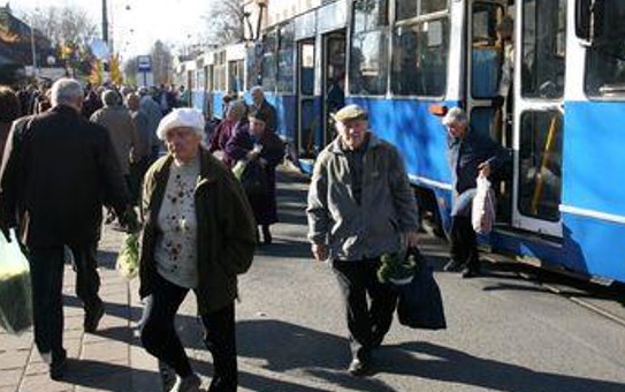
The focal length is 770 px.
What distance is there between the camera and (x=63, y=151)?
510 centimetres

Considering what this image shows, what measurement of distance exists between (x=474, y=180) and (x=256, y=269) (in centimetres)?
253

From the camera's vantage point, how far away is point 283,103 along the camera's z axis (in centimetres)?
1638

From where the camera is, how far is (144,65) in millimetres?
31803

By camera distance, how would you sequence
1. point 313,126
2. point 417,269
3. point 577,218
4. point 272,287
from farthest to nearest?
point 313,126 > point 272,287 > point 577,218 > point 417,269

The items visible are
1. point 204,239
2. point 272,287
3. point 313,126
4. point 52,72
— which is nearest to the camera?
point 204,239

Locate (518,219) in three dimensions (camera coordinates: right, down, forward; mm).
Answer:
(1944, 223, 7182)

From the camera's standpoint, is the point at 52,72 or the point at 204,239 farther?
the point at 52,72

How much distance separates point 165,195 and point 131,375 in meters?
1.39

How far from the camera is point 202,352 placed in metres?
5.75

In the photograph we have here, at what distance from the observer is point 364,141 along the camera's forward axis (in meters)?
5.02

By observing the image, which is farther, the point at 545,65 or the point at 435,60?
the point at 435,60

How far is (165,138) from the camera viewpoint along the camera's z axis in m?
4.24

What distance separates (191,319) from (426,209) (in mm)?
3725

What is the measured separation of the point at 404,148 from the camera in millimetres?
9433

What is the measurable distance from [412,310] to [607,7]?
294cm

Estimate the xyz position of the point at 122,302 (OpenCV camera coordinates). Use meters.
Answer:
(-1.63, 0.92, 6.88)

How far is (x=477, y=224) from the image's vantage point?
23.0 ft

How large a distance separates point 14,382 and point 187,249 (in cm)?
156

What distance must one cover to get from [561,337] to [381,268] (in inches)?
66.2

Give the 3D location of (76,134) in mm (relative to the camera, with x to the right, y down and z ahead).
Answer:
(-1518, -401, 5141)

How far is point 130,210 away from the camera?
5.37 m

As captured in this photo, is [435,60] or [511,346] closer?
[511,346]
